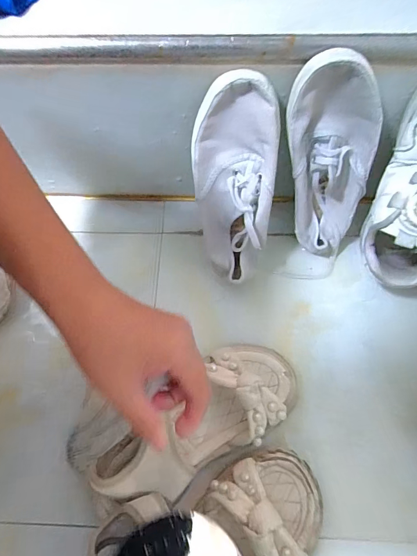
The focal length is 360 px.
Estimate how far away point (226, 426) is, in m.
0.30
